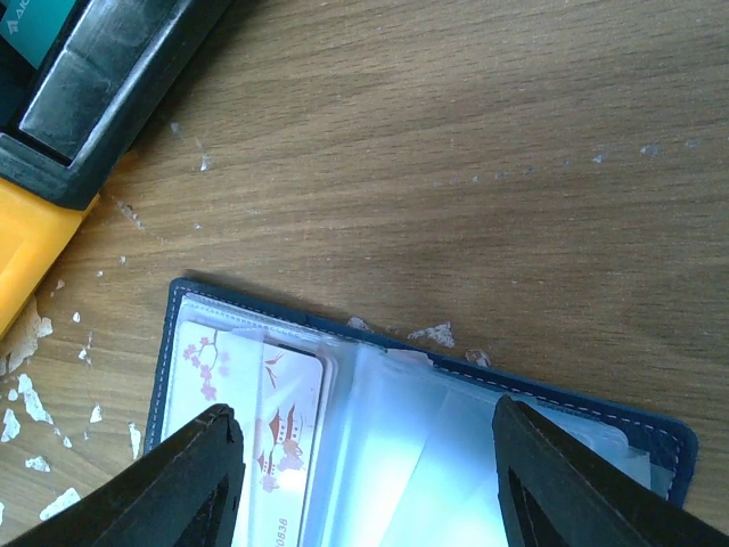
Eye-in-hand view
Pushing it toward the image centre, which direction does the teal card at pixel (31, 23) go: right or left?
right
Pulling the teal card at pixel (31, 23) toward the side edge of the photo it's closest to: right or left?
left
